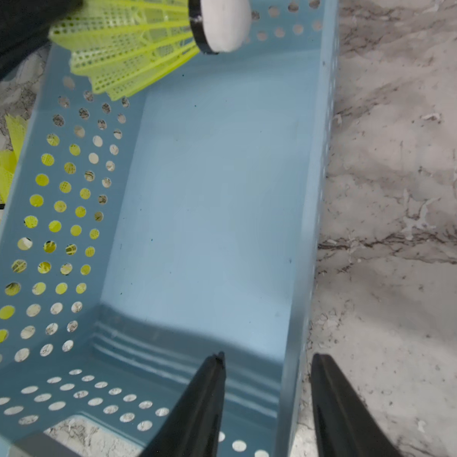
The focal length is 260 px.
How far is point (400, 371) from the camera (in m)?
0.154
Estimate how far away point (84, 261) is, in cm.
22.2
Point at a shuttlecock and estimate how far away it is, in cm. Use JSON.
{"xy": [130, 40], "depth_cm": 11.0}
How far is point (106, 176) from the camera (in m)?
0.235
